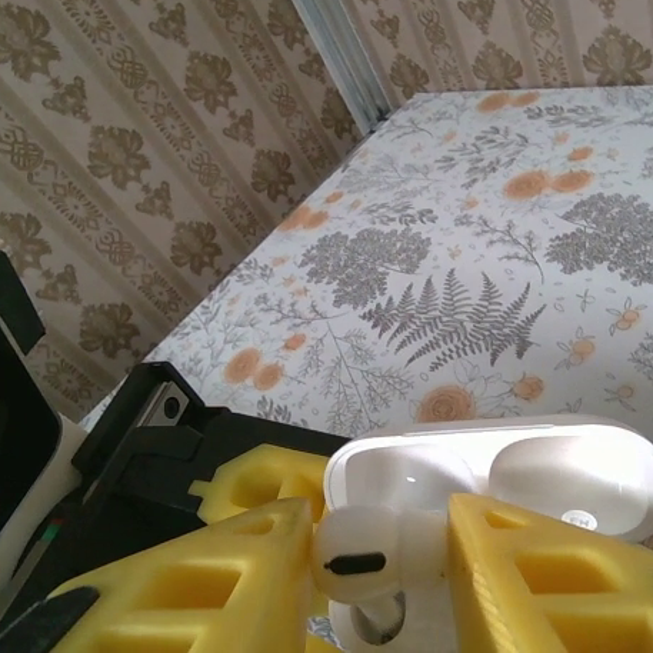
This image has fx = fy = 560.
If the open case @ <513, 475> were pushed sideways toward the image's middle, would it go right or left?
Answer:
left
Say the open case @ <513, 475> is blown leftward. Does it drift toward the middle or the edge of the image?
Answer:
the middle
